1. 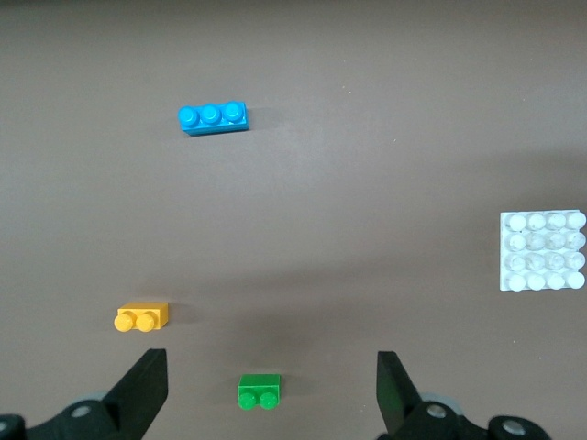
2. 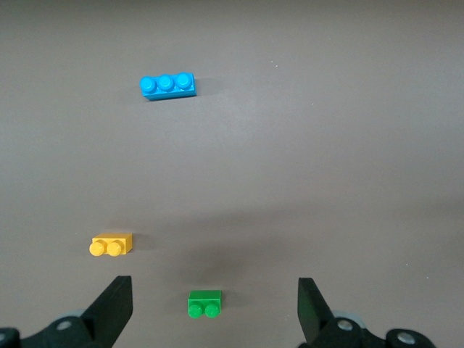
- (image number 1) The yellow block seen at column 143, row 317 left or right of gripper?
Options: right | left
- left
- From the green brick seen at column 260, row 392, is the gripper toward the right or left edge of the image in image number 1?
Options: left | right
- right
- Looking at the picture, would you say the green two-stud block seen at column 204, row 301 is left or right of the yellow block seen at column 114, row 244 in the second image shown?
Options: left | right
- right
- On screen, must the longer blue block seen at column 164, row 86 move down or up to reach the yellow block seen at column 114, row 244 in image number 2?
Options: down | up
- down
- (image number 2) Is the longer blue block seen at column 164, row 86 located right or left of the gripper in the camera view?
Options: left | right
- left
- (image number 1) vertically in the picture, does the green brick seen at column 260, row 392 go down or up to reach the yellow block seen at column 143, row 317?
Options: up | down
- up
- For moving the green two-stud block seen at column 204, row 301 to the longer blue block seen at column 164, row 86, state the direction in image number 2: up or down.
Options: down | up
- up
